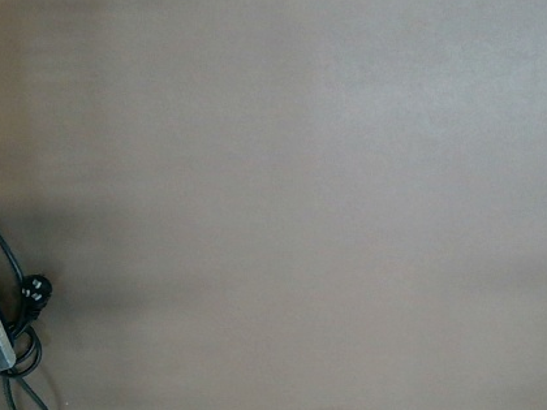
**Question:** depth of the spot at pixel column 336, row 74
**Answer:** 566 millimetres

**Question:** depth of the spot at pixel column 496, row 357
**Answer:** 626 millimetres

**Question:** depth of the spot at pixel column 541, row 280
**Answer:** 610 millimetres

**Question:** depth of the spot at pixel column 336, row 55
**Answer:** 563 millimetres

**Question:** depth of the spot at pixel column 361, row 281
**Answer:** 606 millimetres

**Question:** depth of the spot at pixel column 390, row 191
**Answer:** 588 millimetres

